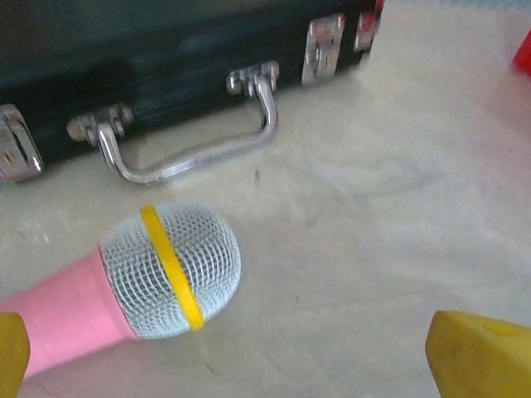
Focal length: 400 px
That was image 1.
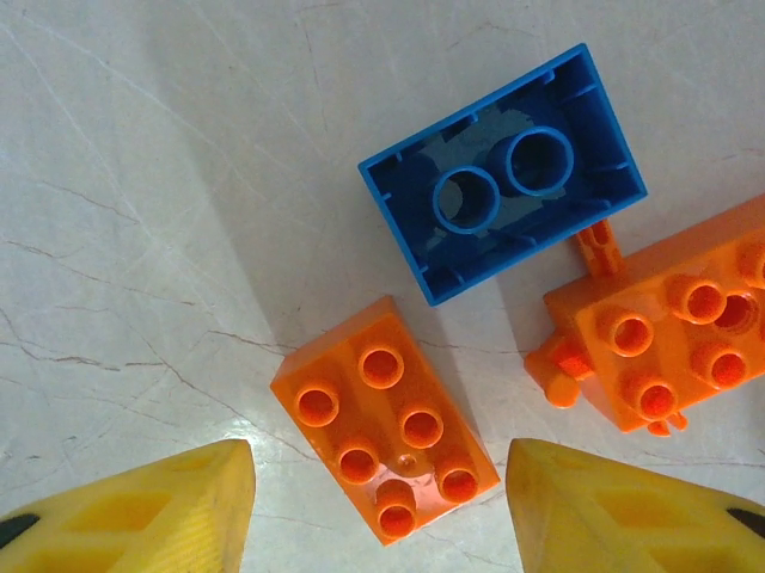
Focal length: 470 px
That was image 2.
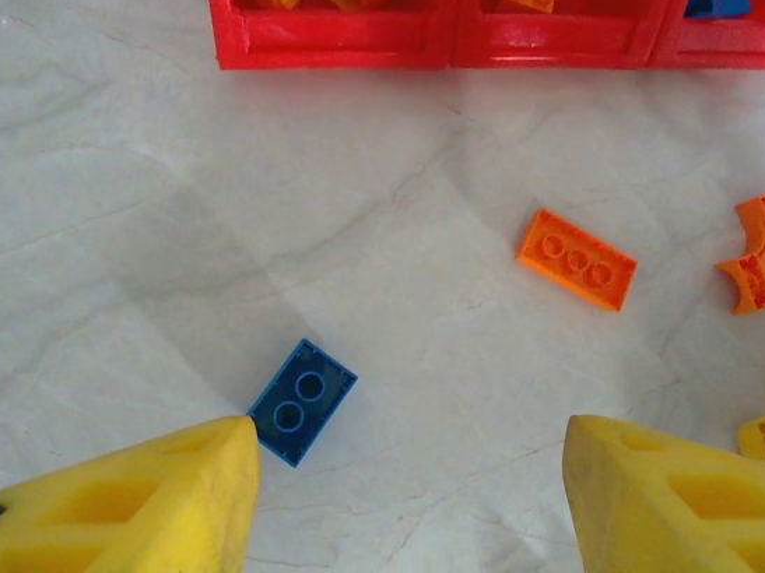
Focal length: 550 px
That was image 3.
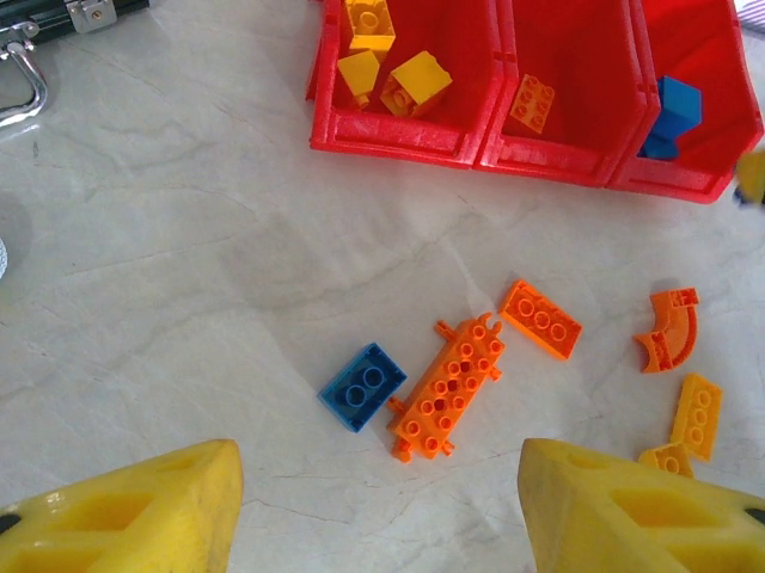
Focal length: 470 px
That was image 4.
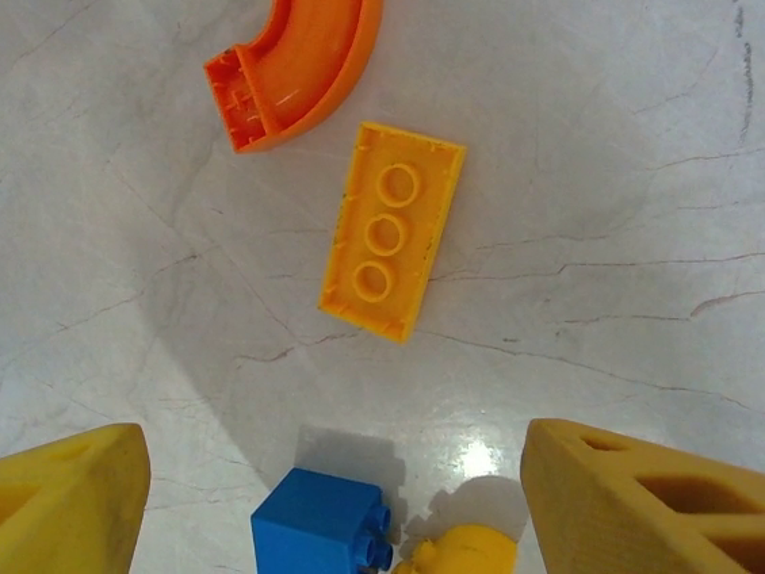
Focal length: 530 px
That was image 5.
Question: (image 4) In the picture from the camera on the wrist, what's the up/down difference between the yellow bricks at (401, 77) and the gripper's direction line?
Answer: up by 6.1 cm

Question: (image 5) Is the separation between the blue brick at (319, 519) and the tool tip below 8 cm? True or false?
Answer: false

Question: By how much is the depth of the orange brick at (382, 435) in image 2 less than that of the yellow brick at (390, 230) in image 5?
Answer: 6.6 cm

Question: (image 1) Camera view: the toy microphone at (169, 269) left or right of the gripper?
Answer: left

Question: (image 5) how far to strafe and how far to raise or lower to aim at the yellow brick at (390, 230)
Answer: right by 1.9 cm, then up by 0.4 cm

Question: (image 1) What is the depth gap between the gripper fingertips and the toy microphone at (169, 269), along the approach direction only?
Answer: 4.2 cm

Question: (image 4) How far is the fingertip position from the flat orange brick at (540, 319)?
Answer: 29.4 cm

